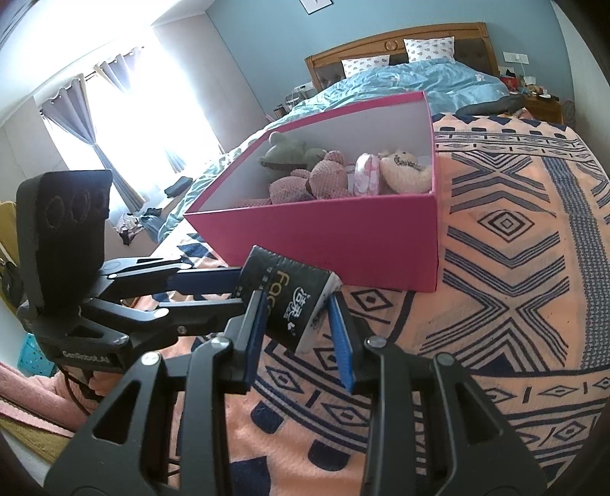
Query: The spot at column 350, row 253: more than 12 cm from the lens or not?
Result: Yes.
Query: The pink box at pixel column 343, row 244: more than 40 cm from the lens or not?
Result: No.
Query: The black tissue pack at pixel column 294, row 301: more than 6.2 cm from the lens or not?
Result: Yes.
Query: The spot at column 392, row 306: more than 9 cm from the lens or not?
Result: Yes.
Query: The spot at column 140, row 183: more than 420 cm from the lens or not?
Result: No.
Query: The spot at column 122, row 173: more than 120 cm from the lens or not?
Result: Yes.
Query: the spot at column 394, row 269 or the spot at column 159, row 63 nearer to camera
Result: The spot at column 394, row 269.
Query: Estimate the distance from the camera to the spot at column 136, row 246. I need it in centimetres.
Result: 182.2 cm.
